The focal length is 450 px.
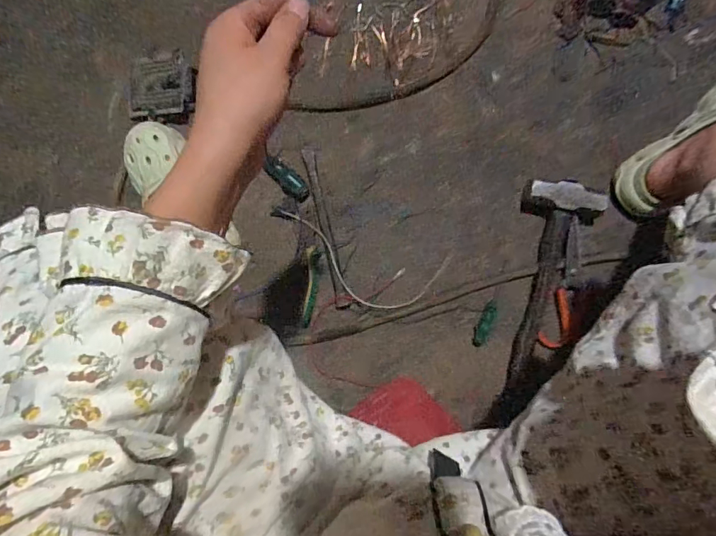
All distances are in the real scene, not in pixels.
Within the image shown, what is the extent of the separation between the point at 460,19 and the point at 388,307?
17.99 inches

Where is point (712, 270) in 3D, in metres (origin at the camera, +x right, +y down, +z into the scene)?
(0.251, 0.002, 0.336)

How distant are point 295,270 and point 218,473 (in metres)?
0.427

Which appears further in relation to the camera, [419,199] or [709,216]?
[419,199]

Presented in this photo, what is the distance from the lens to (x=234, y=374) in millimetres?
371

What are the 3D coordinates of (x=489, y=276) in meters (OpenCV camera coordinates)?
(0.203, 0.014, 0.716)

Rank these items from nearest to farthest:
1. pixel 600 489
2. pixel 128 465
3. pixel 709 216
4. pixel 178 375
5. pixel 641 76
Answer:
1. pixel 128 465
2. pixel 178 375
3. pixel 600 489
4. pixel 709 216
5. pixel 641 76

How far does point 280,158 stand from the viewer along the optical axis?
0.723m

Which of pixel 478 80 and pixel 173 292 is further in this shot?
pixel 478 80

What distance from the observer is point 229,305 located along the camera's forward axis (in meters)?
0.736

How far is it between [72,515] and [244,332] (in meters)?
0.205

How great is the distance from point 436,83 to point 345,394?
0.519 m

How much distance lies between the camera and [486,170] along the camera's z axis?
706 mm

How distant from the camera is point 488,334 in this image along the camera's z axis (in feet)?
2.371

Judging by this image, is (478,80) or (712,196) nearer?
(712,196)

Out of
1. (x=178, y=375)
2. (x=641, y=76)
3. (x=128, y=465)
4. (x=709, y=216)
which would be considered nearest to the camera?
(x=128, y=465)

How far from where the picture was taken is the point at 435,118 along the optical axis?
2.323 ft

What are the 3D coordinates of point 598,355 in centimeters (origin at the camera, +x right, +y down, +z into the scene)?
(21.1, 7.7, 41.1)

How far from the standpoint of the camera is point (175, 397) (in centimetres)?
27.6

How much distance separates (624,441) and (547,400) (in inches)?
3.47

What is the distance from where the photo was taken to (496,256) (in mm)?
709

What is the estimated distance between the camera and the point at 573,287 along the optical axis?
690 millimetres

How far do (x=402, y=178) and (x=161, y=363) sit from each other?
0.532m
